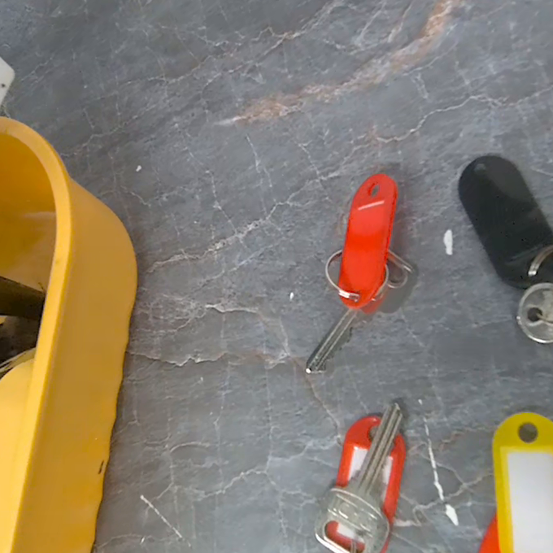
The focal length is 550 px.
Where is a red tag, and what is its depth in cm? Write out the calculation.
Location: (371, 219)
Edges: (357, 308), (377, 174)
Size in pixels = sqrt((377 - 357)^2 + (308 - 174)^2) = 135 px
Actual size: about 4.9 cm
Distance from the camera = focal length * actual size / size in pixels = 550 * 4.9 / 135 = 20.0 cm
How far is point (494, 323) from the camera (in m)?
0.193
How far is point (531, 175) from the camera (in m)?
0.198
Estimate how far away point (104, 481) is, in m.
0.235
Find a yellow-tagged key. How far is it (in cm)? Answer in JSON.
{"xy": [539, 545], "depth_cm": 16.7}
